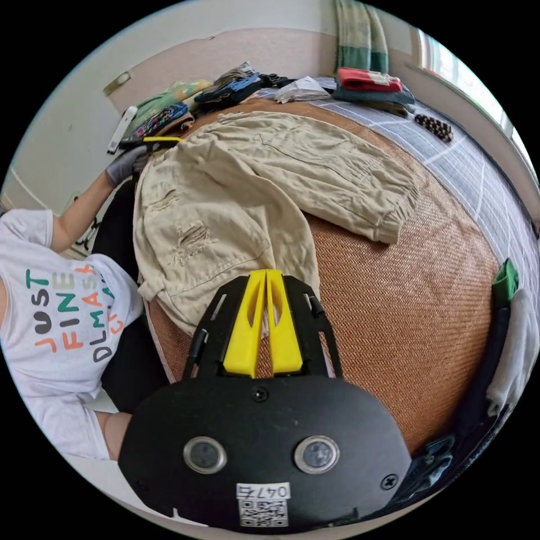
(1) Checking: how far is pixel (316, 183) from my camera right now (meters)? Answer in a sentence.
Solution: Along the camera's viewing axis, pixel (316, 183) is 0.218 metres out.
(2) Determine the distance from pixel (402, 218) to pixel (316, 183). In meters, please. Answer in a sentence.
Solution: distance from pixel (402, 218) to pixel (316, 183) is roughly 0.142 metres
(3) Could you estimate how far pixel (334, 157) is from the camera (meters)? Answer in a sentence.
Solution: The estimated depth of pixel (334, 157) from the camera is 0.241 metres.
(4) Does pixel (332, 167) fall at a range of less than 0.1 metres from the camera? True or false?
Solution: false
(5) From the viewpoint of this shot, is pixel (402, 218) under 0.08 metres away? True or false?
Solution: false
(6) What's the depth to pixel (374, 191) (meters)? Answer in a sentence.
Solution: The distance between the lens and pixel (374, 191) is 0.204 metres.
(7) depth from camera for pixel (328, 306)
In meters, please. Answer in a sentence.
Solution: The z-distance from the camera to pixel (328, 306) is 0.187 metres.
